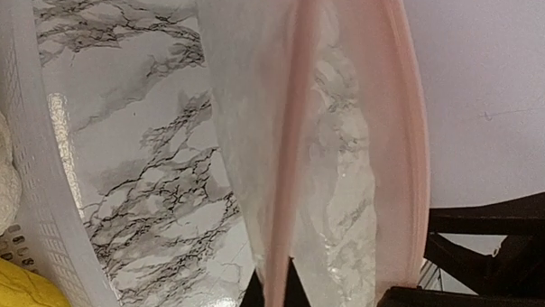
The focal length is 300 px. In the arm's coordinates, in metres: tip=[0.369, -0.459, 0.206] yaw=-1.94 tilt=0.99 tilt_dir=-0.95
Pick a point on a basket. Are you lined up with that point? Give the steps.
Basket: at (47, 242)
Where the gripper would land if lowered straight down: (135, 229)
Gap right in the image ≈ -0.076 m
Gap up in the image ≈ -0.013 m
Image right, in the arm's axes = (cos(yaw), sin(yaw)) = (cos(-1.94), sin(-1.94)) = (-0.361, -0.933)
Image up, in the arm's axes = (-sin(yaw), cos(yaw)) = (0.933, -0.361)
Move = gap right · image right + gap up · image up = -0.076 · (-0.361, -0.933) + (-0.013) · (0.933, -0.361) = (0.015, 0.076) m
Goal = tip + move = (0.369, -0.459) + (0.015, 0.076) = (0.384, -0.383) m
Distance to move = √(0.015² + 0.076²) = 0.077 m
Lined up (within 0.02 m)? 0.077 ≥ 0.02, so no
